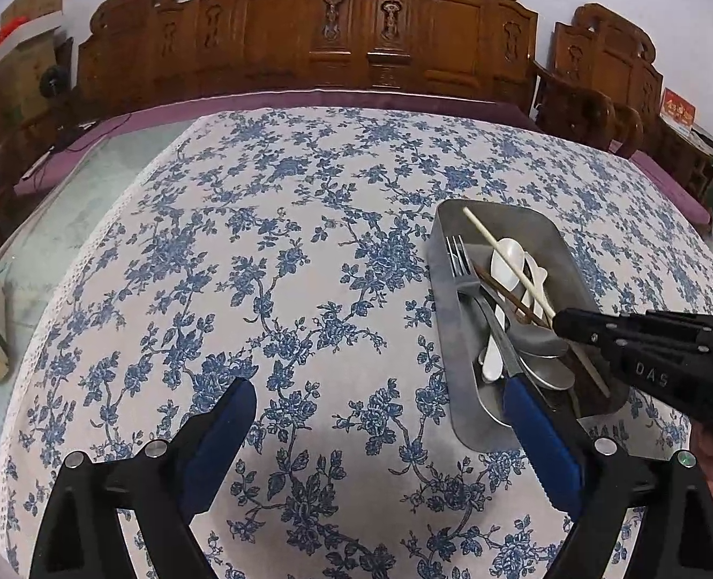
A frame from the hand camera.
Q: How do the spot at pixel <265, 138> and the spot at pixel <122, 431> compare, which is closer to the camera? Answer in a sentence.
A: The spot at pixel <122, 431> is nearer.
Q: The spot at pixel <260, 275> or the spot at pixel <477, 466>: which one is farther away from the camera? Answer in a sentence.
A: The spot at pixel <260, 275> is further.
Q: Tell me which of the spot at pixel <193, 375> and the spot at pixel <582, 178> is more distant from the lens. Answer in a sentence.
A: The more distant is the spot at pixel <582, 178>.
Q: Depth estimate for the spot at pixel <458, 378>, please. Report lengths in centimetres. Round it. Answer in a sentence.
A: That's 20 cm.
